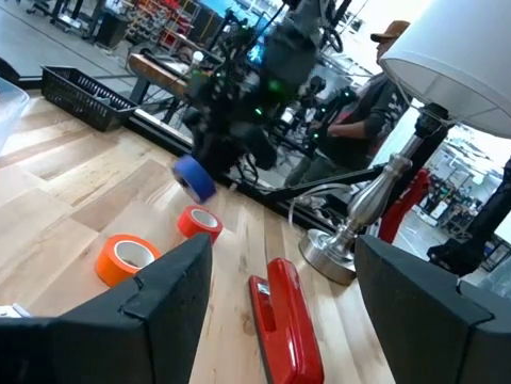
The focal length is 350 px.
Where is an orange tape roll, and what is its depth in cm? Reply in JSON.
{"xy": [127, 255], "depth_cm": 36.2}
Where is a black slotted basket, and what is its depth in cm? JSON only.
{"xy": [70, 89], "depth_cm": 60.5}
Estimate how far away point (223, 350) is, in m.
0.347
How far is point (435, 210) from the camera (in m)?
4.301
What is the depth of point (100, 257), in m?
0.345
